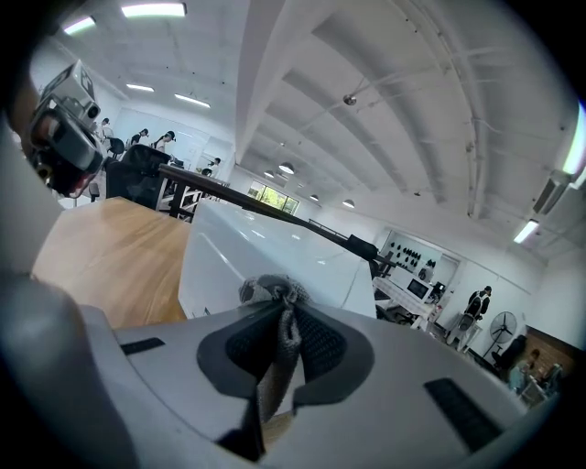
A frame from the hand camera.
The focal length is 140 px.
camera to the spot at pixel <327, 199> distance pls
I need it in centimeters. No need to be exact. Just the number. 685
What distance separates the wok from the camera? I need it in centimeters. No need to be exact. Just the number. not in view
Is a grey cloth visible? yes
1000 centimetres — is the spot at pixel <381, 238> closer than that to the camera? yes
